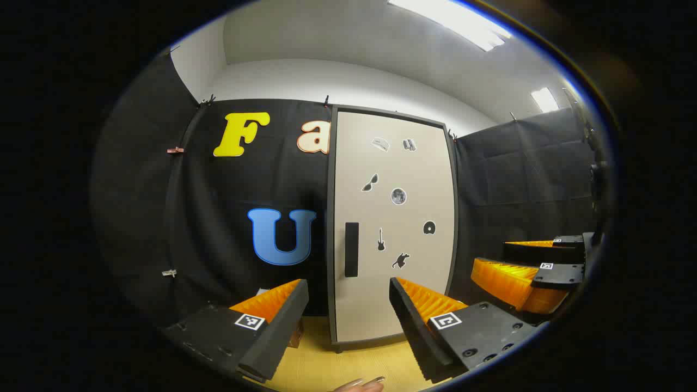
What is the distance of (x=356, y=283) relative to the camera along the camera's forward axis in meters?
0.392

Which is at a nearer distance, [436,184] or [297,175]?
[436,184]

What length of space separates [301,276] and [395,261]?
1.903 feet

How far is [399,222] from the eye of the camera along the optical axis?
42.1 centimetres

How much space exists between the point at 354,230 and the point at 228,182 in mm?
720

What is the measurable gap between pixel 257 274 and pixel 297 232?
0.331m

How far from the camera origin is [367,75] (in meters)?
1.175

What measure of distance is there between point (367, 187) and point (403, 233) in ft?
0.530

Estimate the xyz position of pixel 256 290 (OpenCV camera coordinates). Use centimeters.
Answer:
(-47.3, 54.4, 69.1)

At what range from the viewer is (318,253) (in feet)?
2.704

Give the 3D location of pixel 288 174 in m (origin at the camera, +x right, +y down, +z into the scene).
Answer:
(-0.301, -0.134, 0.849)

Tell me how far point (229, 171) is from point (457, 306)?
0.967 meters

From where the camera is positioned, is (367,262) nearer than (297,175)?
Yes

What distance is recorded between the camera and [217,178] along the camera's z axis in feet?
2.300

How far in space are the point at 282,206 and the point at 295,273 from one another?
0.390 metres

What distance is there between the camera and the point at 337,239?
401 mm

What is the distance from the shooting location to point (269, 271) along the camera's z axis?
0.737m

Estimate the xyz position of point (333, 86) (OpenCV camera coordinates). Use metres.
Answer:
(-0.108, -0.947, 1.065)

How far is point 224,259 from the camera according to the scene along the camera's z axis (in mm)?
658

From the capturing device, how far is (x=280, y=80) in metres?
0.955

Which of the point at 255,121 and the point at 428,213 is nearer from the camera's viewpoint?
the point at 428,213
